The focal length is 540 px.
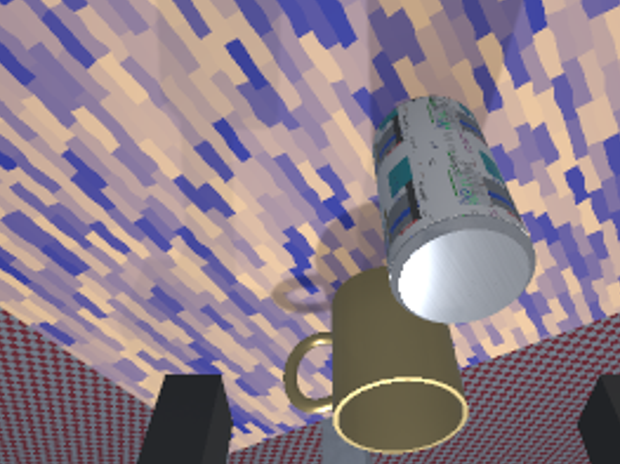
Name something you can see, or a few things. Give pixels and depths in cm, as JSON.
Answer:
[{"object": "mug", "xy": [385, 356], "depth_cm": 33.2}, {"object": "can", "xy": [446, 215], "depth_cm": 22.4}]

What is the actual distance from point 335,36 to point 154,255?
0.656 feet

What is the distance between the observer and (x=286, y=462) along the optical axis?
7.291 ft

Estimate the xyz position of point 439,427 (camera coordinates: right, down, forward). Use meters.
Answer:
(0.092, 0.138, 0.368)

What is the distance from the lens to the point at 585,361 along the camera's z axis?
178.7 centimetres

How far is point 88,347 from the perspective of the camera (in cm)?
45.9

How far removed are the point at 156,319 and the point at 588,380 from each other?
1.865m

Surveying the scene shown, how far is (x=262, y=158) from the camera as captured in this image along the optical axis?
0.343 metres

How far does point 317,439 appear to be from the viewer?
6.913 ft

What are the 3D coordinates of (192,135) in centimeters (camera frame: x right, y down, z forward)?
(-6.9, -5.7, 33.5)

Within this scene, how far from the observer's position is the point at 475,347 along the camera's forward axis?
453 millimetres

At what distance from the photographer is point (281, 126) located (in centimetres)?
32.9

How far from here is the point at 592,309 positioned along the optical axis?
1.383ft
